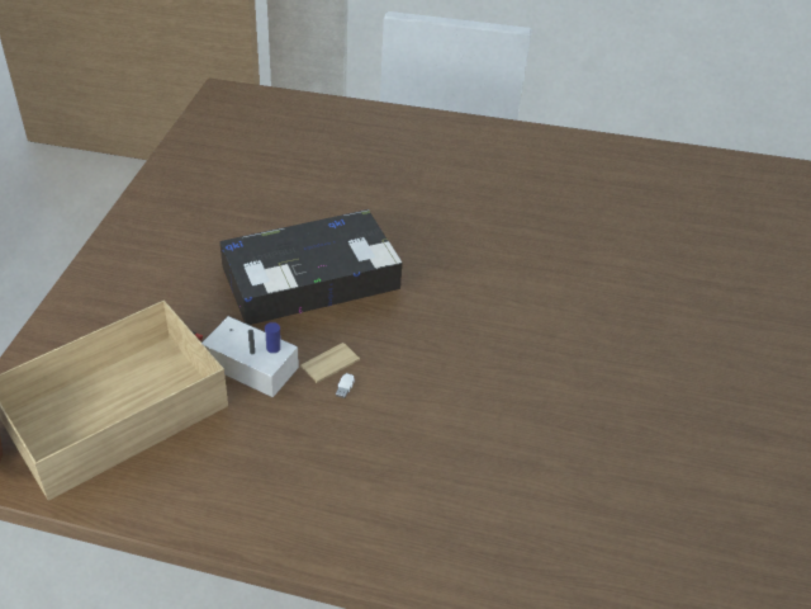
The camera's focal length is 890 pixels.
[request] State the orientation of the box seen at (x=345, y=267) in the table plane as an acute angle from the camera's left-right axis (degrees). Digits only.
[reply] 23
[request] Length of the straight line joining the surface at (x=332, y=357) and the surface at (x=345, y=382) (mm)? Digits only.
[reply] 48
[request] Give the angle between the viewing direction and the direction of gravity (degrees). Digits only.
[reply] 47
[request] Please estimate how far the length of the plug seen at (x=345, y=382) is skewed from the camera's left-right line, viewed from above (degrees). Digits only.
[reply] 74
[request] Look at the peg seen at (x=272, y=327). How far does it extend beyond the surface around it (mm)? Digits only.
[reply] 35
